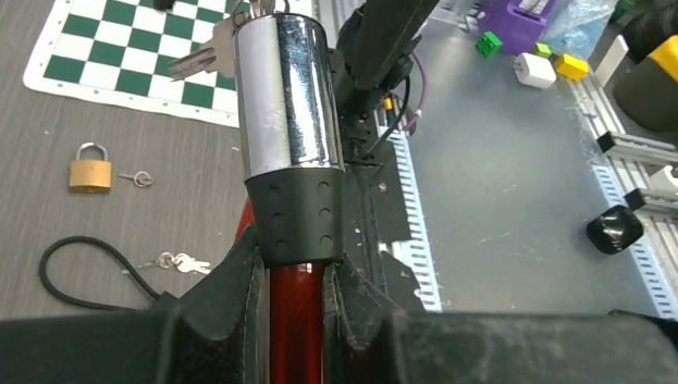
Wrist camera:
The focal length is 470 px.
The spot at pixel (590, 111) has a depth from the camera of 86 cm.
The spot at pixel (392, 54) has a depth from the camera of 16 cm.
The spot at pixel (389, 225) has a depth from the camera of 56 cm.
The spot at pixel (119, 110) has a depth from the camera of 51 cm.
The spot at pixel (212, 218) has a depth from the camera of 48 cm.
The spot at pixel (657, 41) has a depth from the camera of 269 cm.
